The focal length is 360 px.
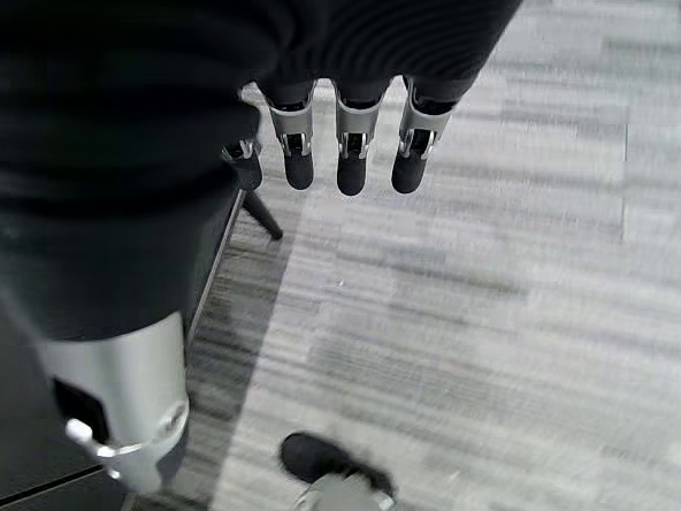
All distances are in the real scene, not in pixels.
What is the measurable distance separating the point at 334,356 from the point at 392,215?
0.883 ft

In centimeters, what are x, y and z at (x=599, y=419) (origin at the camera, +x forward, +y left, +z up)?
(52.3, -36.6, -23.3)

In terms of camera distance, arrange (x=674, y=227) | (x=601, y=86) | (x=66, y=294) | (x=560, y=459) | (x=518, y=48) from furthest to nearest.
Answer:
(x=518, y=48) → (x=601, y=86) → (x=674, y=227) → (x=560, y=459) → (x=66, y=294)

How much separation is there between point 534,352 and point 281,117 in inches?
21.87

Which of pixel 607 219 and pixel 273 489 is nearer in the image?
pixel 273 489

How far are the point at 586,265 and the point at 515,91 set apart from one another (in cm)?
34.3

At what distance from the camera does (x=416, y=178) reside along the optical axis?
0.182 meters

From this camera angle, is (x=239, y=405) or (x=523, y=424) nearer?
(x=523, y=424)

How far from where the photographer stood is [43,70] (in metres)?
0.039

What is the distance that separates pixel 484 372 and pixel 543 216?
0.276m

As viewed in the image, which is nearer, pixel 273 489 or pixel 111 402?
pixel 111 402

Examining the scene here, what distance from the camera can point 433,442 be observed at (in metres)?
0.540

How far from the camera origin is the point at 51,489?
0.257m

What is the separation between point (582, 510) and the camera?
0.492 metres

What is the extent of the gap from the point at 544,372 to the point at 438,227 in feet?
0.906

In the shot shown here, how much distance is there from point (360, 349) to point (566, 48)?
26.59 inches

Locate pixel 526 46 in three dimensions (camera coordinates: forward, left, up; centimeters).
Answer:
(72.9, -35.3, 39.8)

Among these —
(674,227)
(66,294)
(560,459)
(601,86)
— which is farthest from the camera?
(601,86)

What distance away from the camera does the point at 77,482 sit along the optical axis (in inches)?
11.07

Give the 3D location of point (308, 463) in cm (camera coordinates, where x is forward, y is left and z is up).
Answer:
(53.8, 4.8, -31.5)

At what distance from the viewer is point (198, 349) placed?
24.92 inches

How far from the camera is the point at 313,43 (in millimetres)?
74

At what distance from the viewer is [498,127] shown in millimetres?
686
